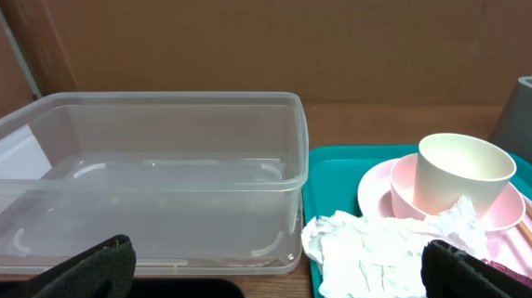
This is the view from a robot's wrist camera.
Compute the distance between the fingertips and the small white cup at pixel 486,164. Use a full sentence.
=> Right now, the small white cup at pixel 486,164 is 26.9 centimeters from the gripper tips.
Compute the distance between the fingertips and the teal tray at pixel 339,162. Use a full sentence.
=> Right now, the teal tray at pixel 339,162 is 33.9 centimeters from the gripper tips.
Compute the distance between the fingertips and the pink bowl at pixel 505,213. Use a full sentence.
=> Right now, the pink bowl at pixel 505,213 is 29.1 centimeters from the gripper tips.
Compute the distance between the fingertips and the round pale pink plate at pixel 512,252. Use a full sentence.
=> Right now, the round pale pink plate at pixel 512,252 is 29.7 centimeters from the gripper tips.
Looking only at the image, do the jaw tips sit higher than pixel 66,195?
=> No.
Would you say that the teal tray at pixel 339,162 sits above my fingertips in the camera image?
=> Yes.
